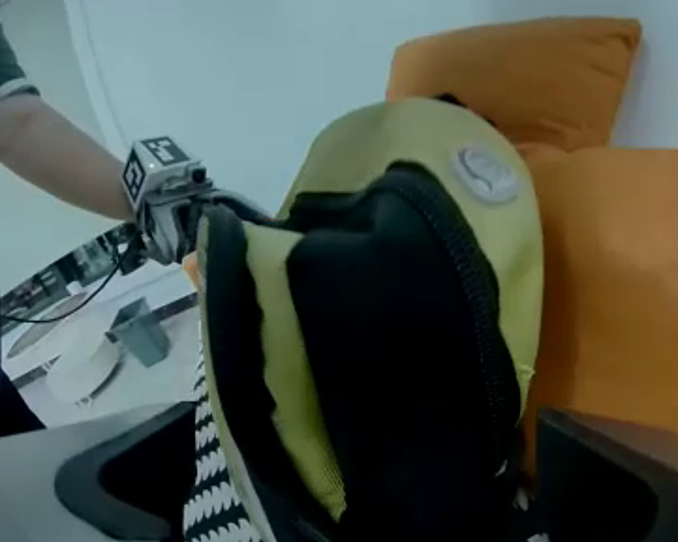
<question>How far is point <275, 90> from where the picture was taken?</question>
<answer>about 106.1 cm</answer>
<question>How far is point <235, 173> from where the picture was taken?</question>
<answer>about 138.9 cm</answer>
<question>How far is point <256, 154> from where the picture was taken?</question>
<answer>about 131.5 cm</answer>
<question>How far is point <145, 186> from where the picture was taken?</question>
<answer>about 29.5 cm</answer>
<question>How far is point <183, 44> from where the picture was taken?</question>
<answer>about 101.7 cm</answer>
